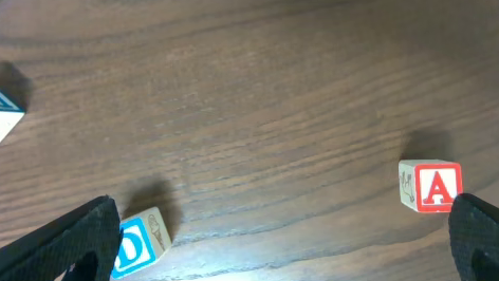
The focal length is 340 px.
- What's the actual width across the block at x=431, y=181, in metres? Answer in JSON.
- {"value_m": 0.038}
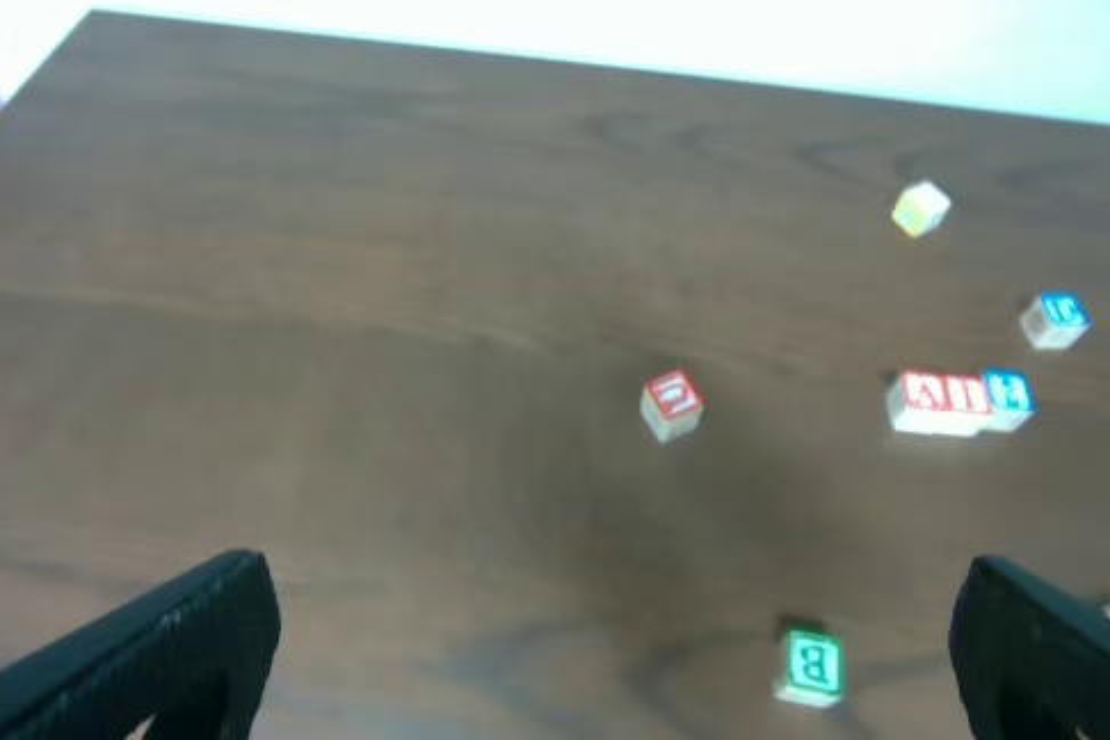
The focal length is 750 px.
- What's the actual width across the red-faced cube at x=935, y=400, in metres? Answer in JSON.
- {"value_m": 0.040}
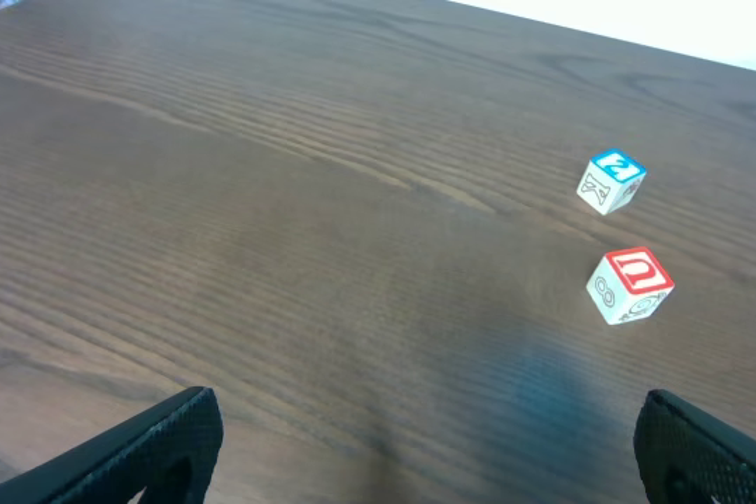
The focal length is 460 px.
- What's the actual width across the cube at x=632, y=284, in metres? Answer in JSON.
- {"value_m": 0.042}
